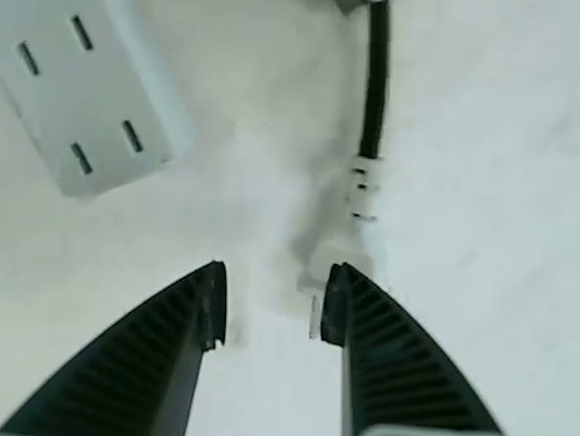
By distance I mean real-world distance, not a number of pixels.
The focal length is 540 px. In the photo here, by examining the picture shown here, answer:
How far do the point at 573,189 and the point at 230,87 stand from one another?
0.097 meters

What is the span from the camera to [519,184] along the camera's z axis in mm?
153

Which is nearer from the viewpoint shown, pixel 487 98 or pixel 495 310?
pixel 487 98

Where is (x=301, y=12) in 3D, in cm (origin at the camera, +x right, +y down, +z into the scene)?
(0.3, -4.7, 12.6)

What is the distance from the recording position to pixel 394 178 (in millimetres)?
147

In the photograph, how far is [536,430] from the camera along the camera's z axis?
0.634 ft

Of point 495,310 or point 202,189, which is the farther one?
point 495,310

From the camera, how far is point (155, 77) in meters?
0.107

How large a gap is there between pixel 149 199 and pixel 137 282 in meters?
0.025

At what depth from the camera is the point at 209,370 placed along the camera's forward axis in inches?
6.48

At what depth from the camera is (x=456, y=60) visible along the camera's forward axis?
0.136 m

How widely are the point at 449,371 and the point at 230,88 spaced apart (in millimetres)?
79

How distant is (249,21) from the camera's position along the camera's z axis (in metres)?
0.125

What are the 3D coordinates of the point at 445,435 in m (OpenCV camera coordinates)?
(0.022, 0.031, 0.081)

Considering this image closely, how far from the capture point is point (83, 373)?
9.3cm

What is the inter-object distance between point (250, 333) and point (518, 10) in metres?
0.109

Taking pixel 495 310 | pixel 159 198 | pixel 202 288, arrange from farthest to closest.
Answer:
pixel 495 310
pixel 159 198
pixel 202 288

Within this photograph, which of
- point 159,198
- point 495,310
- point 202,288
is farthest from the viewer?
point 495,310

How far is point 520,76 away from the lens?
0.140m

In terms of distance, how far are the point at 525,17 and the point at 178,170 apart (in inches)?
3.58

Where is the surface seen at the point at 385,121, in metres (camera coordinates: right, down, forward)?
(0.024, -0.024, 0.140)

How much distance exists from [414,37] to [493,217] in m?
0.055

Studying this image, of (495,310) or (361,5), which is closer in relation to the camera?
(361,5)
